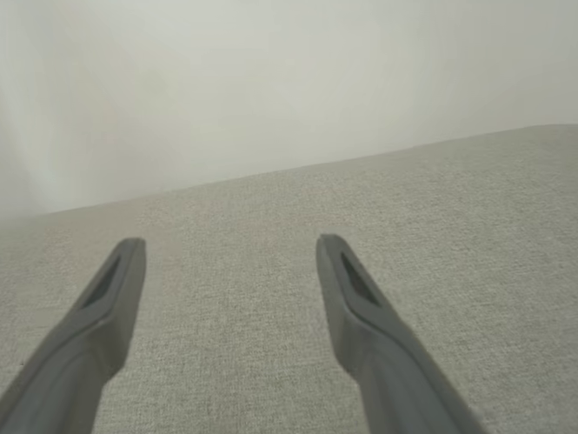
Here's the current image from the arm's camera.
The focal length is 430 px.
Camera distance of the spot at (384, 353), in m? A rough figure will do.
0.08 m.
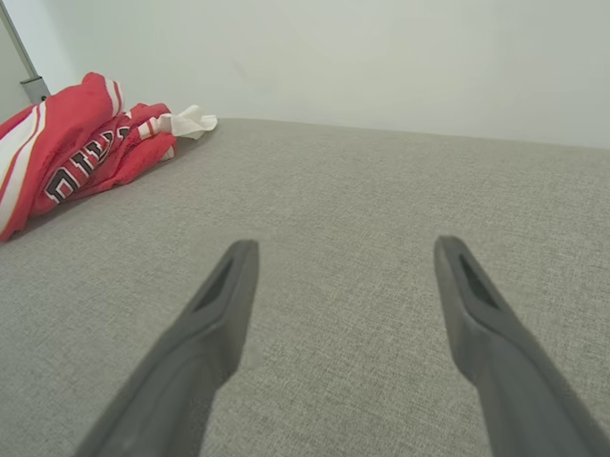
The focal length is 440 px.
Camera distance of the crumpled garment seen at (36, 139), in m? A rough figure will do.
0.40 m.
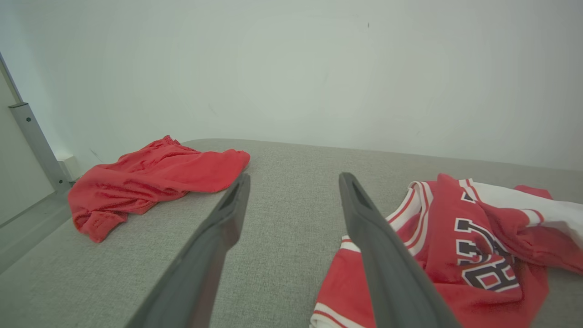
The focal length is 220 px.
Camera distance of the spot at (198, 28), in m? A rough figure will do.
0.55 m.
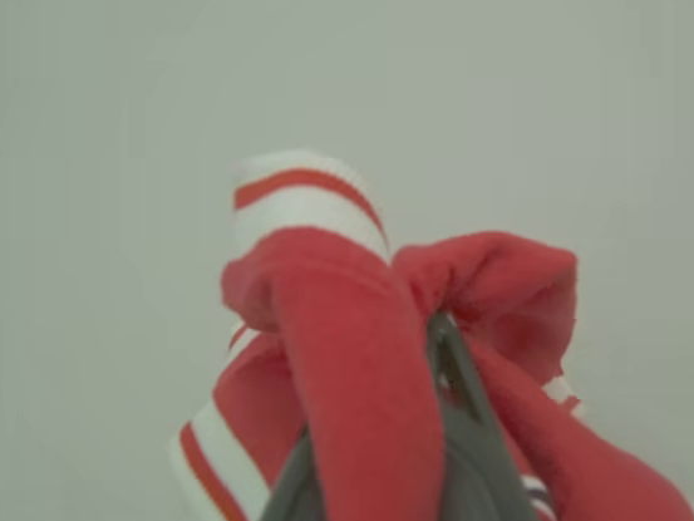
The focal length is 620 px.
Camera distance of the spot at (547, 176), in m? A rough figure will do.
0.43 m.
